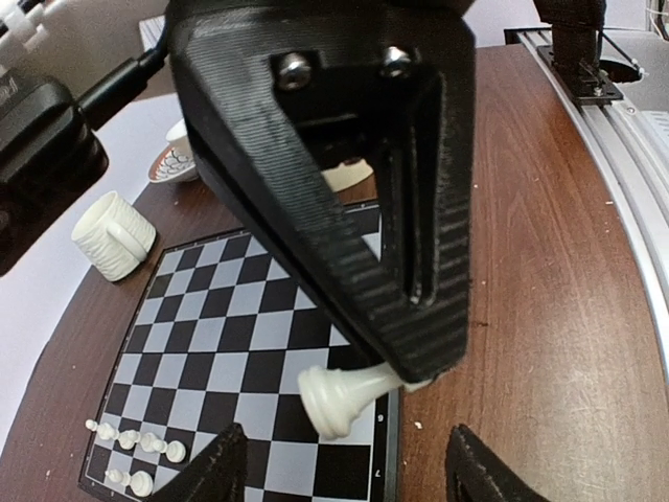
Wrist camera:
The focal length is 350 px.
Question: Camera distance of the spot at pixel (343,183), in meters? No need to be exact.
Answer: 0.35 m.

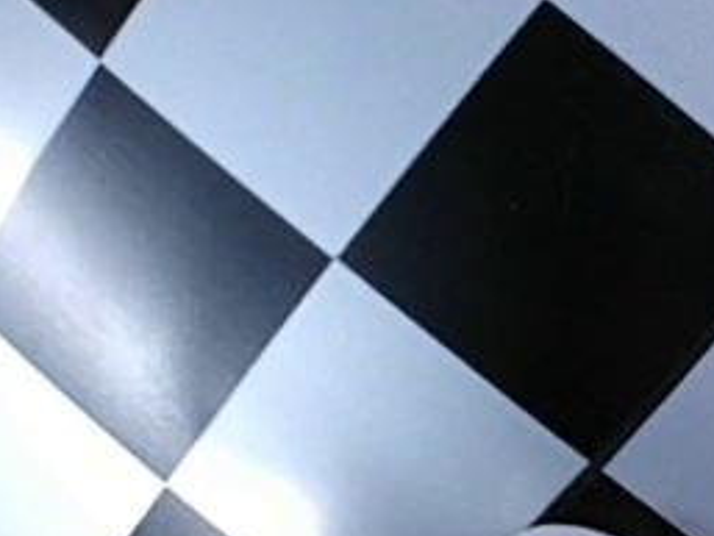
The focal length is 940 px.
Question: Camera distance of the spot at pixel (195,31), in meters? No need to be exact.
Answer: 0.09 m.

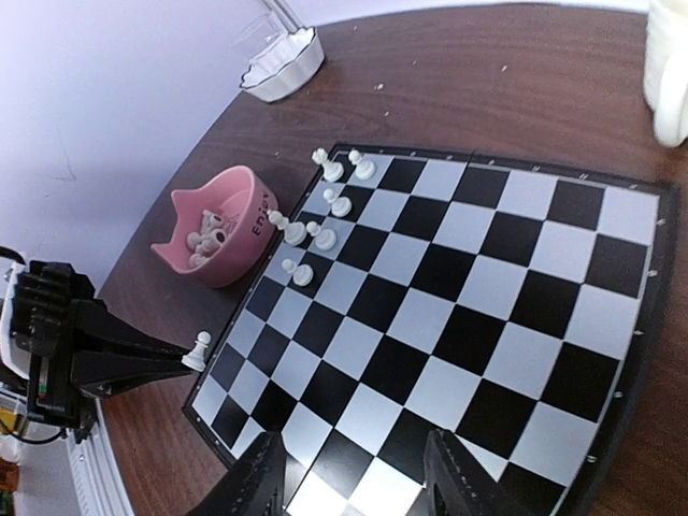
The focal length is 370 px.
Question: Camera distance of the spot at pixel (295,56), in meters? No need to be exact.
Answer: 0.48 m.

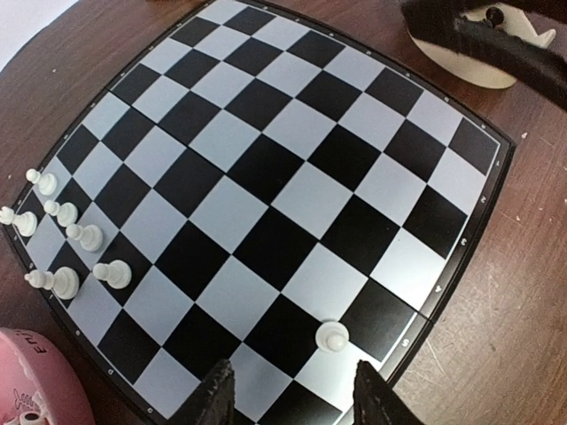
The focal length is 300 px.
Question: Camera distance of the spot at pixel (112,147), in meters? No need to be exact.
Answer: 0.17 m.

